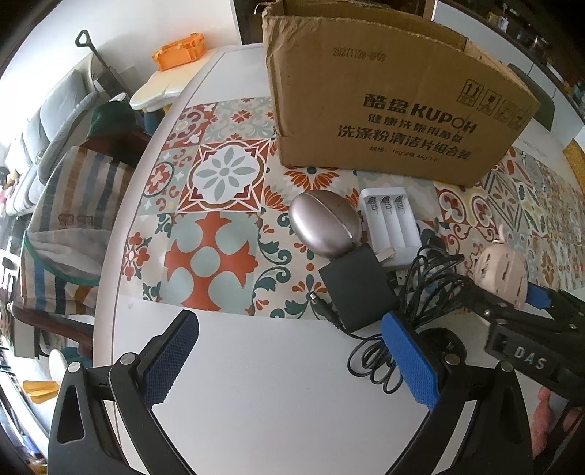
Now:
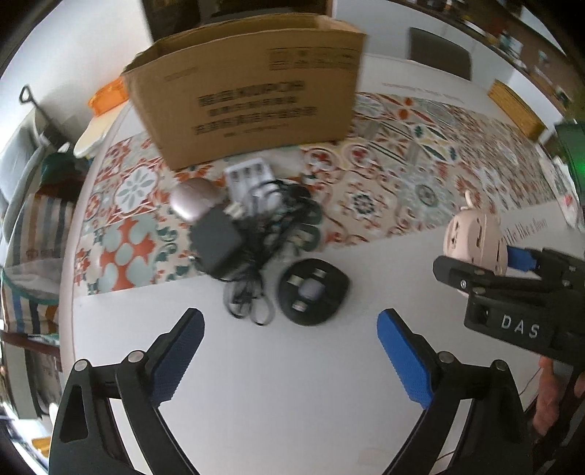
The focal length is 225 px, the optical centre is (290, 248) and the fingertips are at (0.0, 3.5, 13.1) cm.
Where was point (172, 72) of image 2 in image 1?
[346, 46]
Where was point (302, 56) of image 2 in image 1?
[490, 102]
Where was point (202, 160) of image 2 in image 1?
[327, 165]
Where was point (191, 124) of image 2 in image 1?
[340, 121]
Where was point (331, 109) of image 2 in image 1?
[480, 159]
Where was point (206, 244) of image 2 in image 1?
[351, 295]
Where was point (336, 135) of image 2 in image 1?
[468, 182]
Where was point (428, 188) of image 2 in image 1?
[524, 261]
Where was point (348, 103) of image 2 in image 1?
[495, 159]
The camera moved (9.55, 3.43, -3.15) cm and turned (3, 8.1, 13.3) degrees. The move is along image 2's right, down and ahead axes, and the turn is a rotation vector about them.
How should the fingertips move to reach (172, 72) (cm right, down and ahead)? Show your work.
Same point in image 1: (346, 46)
Lens distortion: too large to triangulate
Depth by eye ~ 13.0 cm
Right of the camera ~ -10.3 cm
Down from the camera ~ -15.4 cm
From the fingertips = (right, down, depth) - fingertips = (-10.3, -15.4, 13.0) - (0.0, 3.5, 13.1) = (-10.3, -18.9, -0.1) cm
Between the fingers? no
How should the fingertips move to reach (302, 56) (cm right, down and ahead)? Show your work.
Same point in image 1: (490, 102)
Lens distortion: too large to triangulate
Depth by eye ~ 14.1 cm
Right of the camera ~ 1.1 cm
Down from the camera ~ -16.5 cm
From the fingertips = (right, down, depth) - fingertips = (1.1, -16.5, 14.1) - (0.0, 3.5, 13.1) = (1.1, -20.0, 1.0) cm
Between the fingers? no
